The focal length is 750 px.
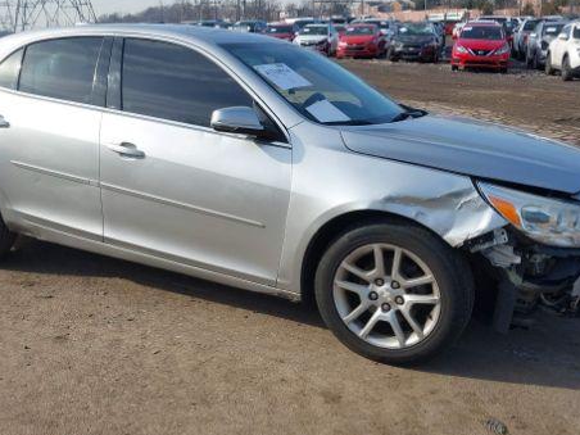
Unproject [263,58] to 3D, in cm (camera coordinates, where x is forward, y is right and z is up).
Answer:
(446, -16, 95)

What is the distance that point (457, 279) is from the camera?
3577 millimetres

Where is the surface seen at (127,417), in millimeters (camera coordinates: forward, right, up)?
(3225, -708, -873)

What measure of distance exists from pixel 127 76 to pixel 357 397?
2.35 m

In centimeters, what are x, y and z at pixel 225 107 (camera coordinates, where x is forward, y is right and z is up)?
(416, -36, 61)

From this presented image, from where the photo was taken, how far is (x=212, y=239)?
13.5 ft

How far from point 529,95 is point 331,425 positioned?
1542 centimetres

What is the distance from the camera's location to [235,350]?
12.9ft

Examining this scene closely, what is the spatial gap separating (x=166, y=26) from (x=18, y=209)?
151 centimetres

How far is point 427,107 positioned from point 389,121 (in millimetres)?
10600

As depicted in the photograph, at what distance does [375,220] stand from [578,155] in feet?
4.36

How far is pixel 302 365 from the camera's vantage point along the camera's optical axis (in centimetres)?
379

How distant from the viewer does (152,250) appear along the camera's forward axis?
435 cm

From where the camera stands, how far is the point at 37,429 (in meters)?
3.11

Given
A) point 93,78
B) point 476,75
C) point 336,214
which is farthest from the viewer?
point 476,75

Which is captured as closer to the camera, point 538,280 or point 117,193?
point 538,280

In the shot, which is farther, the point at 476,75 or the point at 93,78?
the point at 476,75

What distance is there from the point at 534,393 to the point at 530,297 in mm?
459

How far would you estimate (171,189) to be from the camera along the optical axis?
13.6ft

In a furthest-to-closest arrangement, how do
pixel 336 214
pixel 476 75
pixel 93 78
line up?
pixel 476 75
pixel 93 78
pixel 336 214

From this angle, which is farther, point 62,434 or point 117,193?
point 117,193

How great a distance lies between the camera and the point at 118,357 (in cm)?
380

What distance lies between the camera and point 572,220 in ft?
11.9
